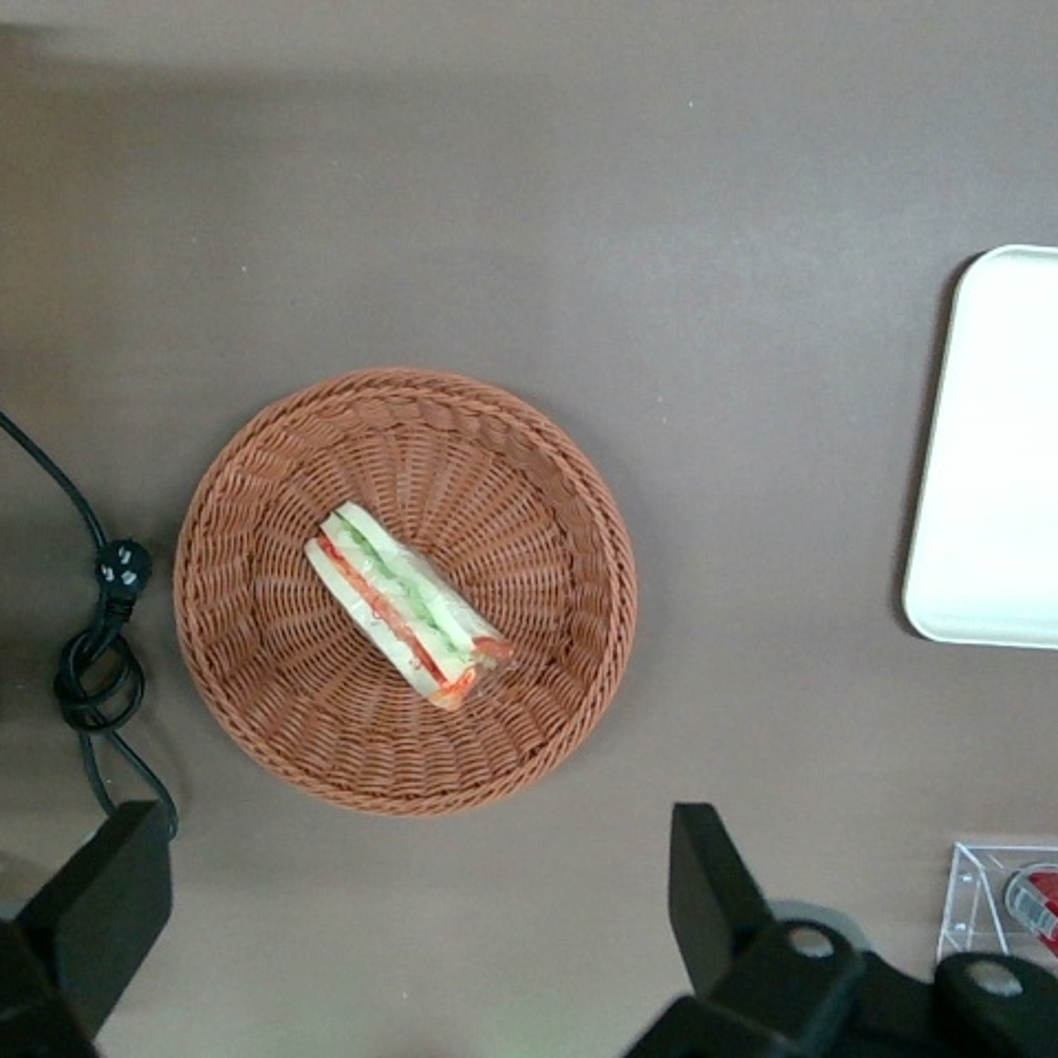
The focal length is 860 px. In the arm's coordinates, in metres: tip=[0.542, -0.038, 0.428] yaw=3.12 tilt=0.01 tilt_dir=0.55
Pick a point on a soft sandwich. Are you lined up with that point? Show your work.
Soft sandwich: pixel (408, 607)
Going straight down, the gripper lands at: (475, 513)
Gap right in the image ≈ -0.038 m
Gap up in the image ≈ -0.043 m
Image right, in the arm's axes = (cos(yaw), sin(yaw)) = (cos(3.12), sin(3.12)) = (-1.000, 0.022)
Image up, in the arm's axes = (-sin(yaw), cos(yaw)) = (-0.022, -1.000)
Move = gap right × image right + gap up × image up = -0.038 × (-1.000, 0.022) + (-0.043) × (-0.022, -1.000) = (0.039, 0.042) m
New position = tip + move = (0.542, -0.038) + (0.039, 0.042) = (0.581, 0.004) m
Length of the move = √(0.039² + 0.042²) = 0.057 m
Lined up (within 0.02 m)? 0.057 ≥ 0.02, so no
